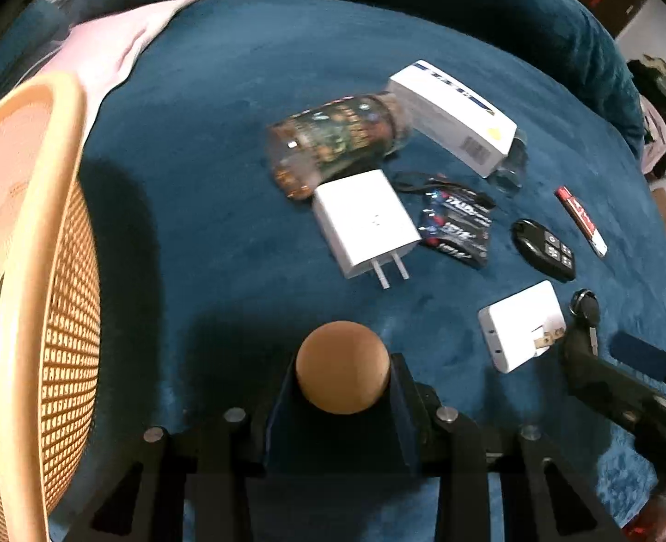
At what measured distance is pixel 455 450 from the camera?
0.06 metres

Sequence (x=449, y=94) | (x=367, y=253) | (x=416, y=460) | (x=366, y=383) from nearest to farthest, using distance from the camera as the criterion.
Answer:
(x=416, y=460), (x=366, y=383), (x=367, y=253), (x=449, y=94)

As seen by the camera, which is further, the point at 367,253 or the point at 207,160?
the point at 207,160

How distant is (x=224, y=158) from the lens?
165 millimetres

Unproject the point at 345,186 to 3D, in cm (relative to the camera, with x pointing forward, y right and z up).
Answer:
(14.2, 0.6, 4.4)

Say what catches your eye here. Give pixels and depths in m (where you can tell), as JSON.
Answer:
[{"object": "brown ball", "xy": [343, 368], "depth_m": 0.106}, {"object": "basket", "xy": [37, 277]}]

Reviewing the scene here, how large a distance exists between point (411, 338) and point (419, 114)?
16.8 cm

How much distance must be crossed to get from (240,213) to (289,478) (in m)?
0.14

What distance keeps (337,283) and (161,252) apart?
0.327 feet

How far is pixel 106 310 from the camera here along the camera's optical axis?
121 millimetres

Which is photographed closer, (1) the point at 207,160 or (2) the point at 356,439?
(2) the point at 356,439

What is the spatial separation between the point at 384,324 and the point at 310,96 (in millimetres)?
184

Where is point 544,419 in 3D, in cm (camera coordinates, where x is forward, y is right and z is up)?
(13.0, 14.0, -9.6)

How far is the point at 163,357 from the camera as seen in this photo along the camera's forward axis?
0.12 metres

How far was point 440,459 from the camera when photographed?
2.31 inches

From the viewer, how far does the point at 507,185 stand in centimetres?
19.2

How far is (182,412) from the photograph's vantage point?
4.37 inches

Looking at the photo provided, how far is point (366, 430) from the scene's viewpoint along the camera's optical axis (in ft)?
0.40
